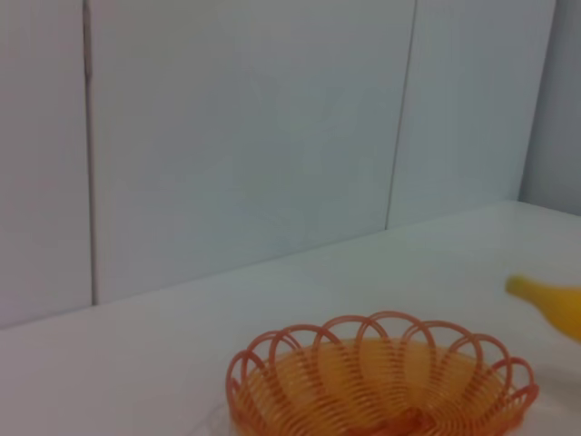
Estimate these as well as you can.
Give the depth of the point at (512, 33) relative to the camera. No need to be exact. around 31 inches
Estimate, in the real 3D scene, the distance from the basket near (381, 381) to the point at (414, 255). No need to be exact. around 12 inches
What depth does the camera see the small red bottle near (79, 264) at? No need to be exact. not found
